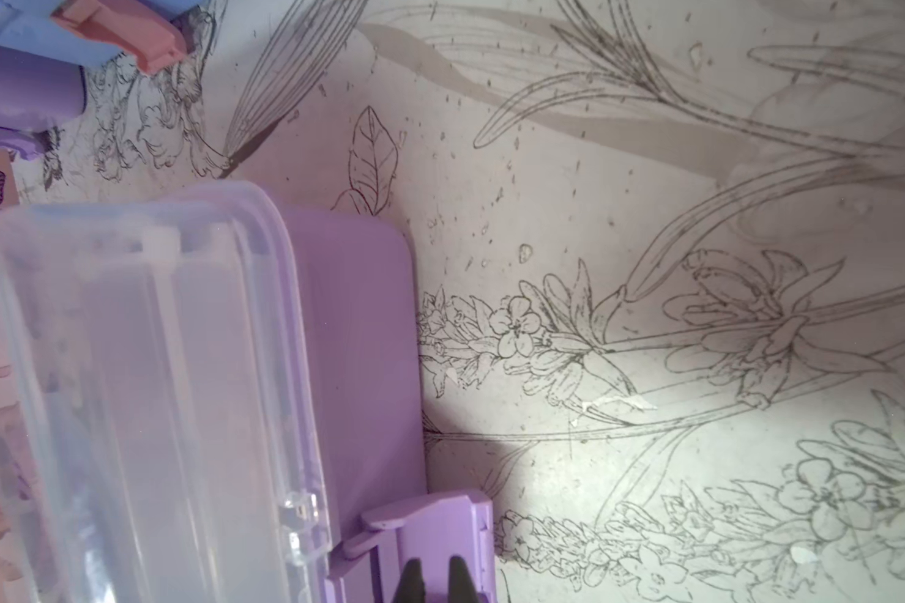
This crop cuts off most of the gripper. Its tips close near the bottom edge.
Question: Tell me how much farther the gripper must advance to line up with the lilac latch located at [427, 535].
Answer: 0.043 m more.

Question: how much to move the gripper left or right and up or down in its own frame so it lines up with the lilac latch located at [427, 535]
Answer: It's 0.003 m left and 0.035 m down.

